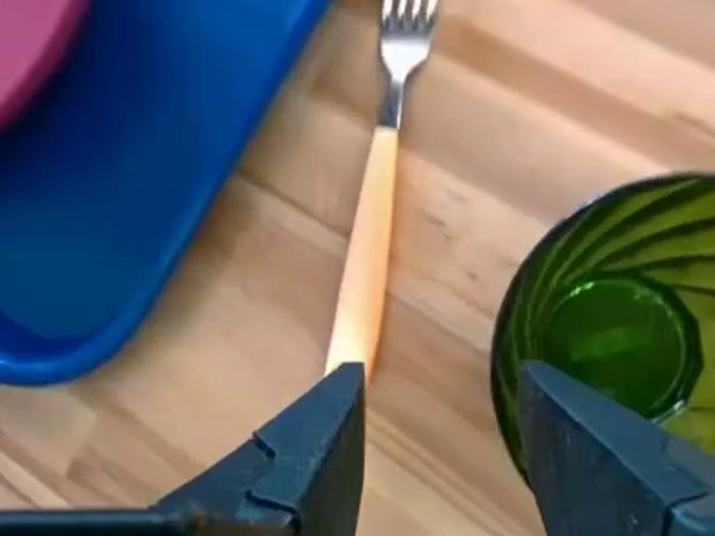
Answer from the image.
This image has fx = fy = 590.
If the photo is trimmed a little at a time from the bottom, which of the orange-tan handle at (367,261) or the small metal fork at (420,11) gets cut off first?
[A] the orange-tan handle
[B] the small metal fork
A
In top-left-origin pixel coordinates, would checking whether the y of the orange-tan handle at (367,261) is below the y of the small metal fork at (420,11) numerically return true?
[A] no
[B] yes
A
